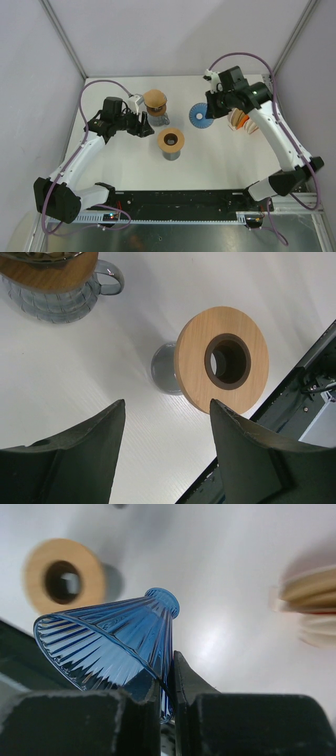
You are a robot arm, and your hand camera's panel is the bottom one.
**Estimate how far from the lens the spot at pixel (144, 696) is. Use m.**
approx. 0.072 metres

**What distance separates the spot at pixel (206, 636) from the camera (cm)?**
approx. 42.7 centimetres

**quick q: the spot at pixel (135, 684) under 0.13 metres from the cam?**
yes

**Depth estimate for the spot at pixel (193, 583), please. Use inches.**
approx. 16.1 inches

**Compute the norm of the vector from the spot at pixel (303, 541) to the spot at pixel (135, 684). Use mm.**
approx. 432 millimetres

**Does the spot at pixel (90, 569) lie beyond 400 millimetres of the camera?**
no

